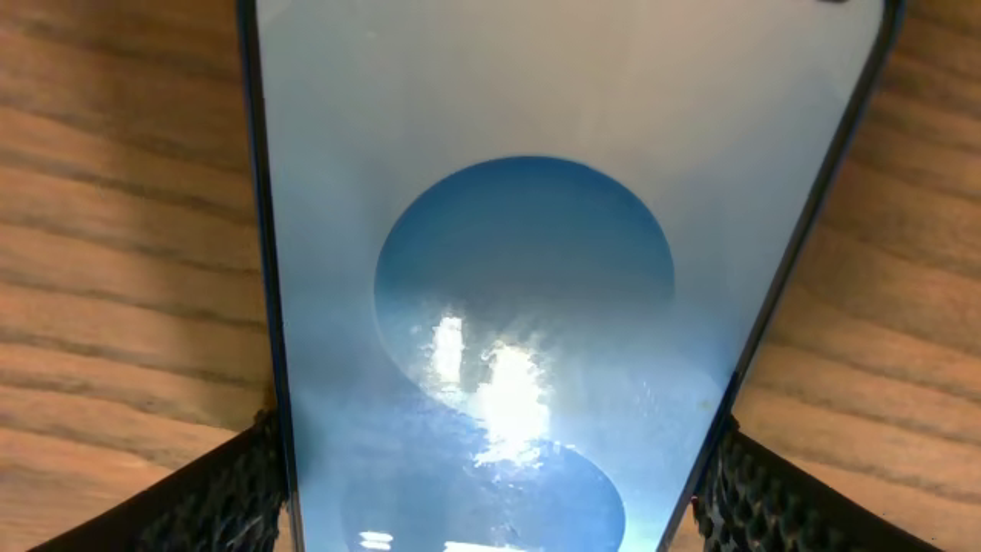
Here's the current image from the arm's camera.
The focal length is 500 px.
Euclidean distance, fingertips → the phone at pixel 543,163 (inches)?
2.2
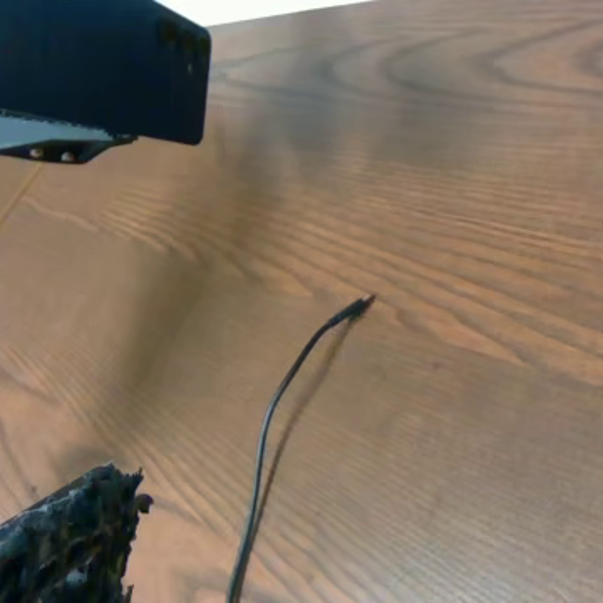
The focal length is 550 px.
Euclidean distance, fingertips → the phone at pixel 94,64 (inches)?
10.6
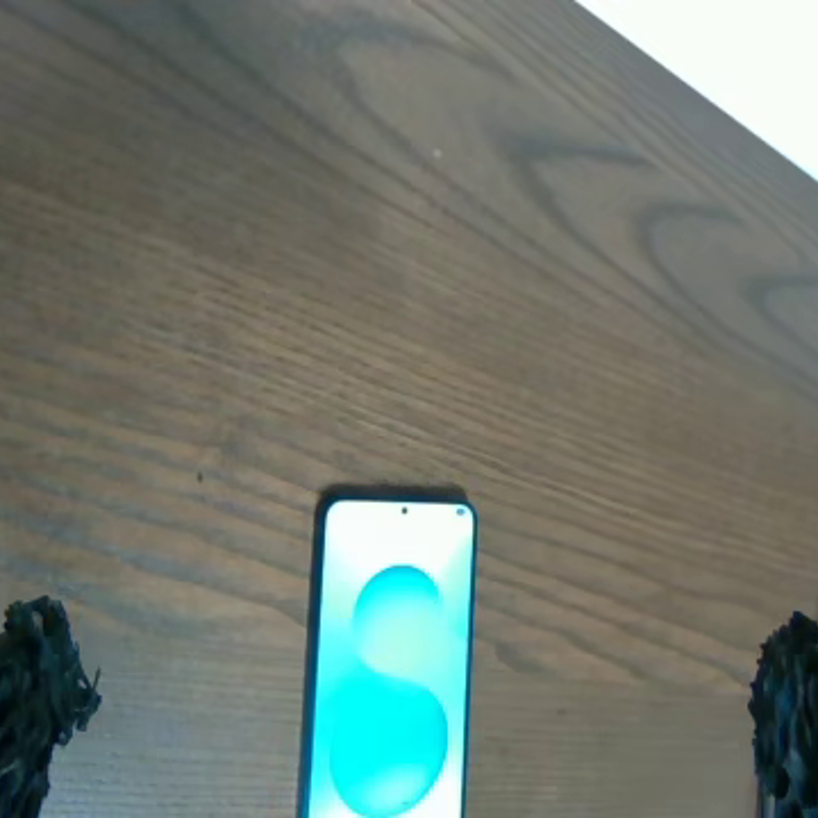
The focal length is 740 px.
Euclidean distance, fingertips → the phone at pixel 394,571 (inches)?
8.4
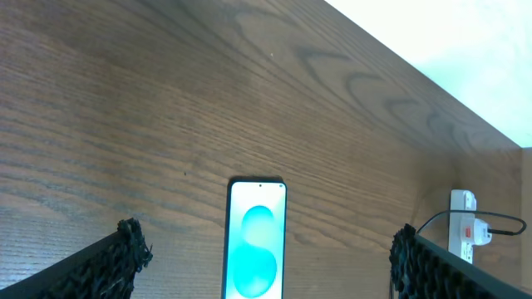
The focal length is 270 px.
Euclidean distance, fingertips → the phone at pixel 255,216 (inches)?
8.4
